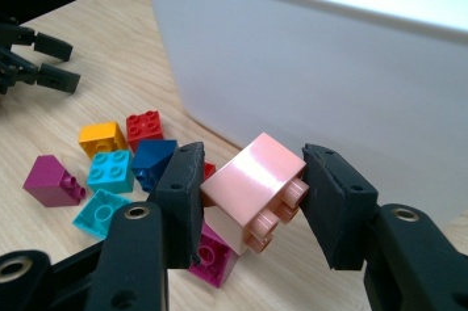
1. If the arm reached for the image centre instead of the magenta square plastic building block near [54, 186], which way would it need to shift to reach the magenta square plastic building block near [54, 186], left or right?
left
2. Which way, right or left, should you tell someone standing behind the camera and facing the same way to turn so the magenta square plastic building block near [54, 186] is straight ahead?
left
